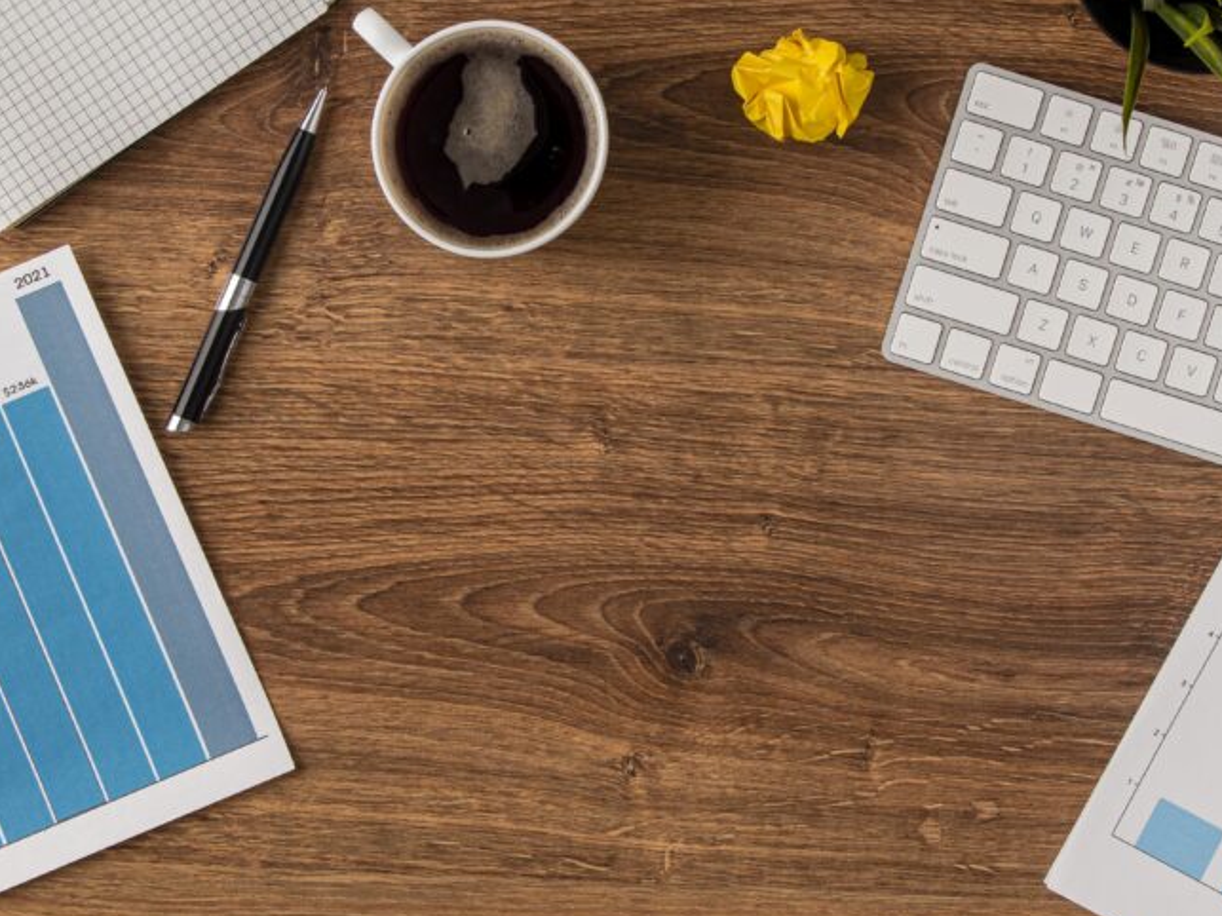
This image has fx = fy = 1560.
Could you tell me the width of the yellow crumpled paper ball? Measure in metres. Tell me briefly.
Looks like 0.049 m.
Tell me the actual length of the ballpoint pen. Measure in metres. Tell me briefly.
0.139 m end to end.
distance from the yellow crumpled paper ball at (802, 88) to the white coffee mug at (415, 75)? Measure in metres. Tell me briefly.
Around 0.137 m.
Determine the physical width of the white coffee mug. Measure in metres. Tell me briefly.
Around 0.082 m across.
